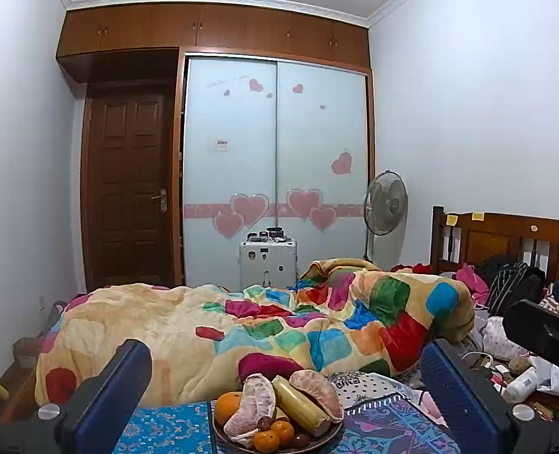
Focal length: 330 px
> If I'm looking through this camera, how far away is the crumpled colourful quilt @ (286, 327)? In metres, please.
0.921
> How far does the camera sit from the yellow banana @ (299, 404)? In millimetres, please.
411
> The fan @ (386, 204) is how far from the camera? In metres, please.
2.052
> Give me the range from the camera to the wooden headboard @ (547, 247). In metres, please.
1.108
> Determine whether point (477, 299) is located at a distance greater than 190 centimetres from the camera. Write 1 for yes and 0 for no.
0
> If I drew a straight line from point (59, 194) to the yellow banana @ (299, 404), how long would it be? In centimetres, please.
264.4
